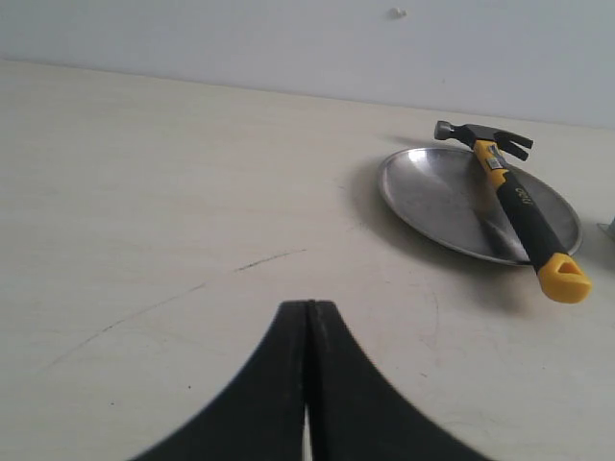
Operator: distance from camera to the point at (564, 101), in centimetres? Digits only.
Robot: 71.2
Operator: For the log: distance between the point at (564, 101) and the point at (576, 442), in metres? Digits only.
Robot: 0.564
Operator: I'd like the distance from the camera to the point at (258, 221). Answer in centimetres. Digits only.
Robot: 42.9
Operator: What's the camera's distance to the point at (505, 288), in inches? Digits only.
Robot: 15.7
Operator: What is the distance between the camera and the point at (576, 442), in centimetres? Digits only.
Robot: 29.1
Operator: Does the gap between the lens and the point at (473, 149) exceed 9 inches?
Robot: yes
